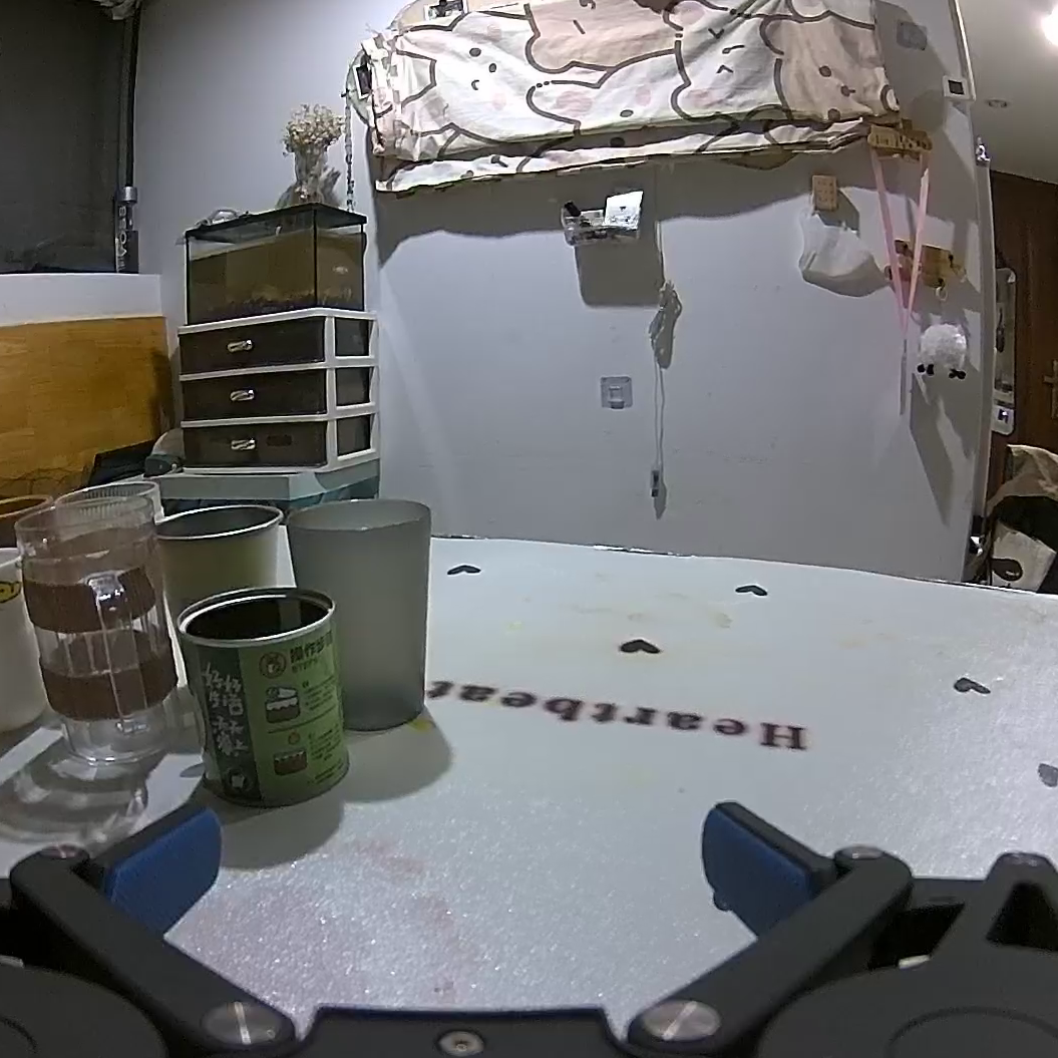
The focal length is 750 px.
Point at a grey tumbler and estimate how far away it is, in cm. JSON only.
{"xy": [363, 613], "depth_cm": 37.0}
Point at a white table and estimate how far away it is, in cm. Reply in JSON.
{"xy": [652, 782], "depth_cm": 33.6}
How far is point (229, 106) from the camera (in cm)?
128.4
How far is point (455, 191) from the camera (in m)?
1.201
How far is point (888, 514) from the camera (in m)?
1.121
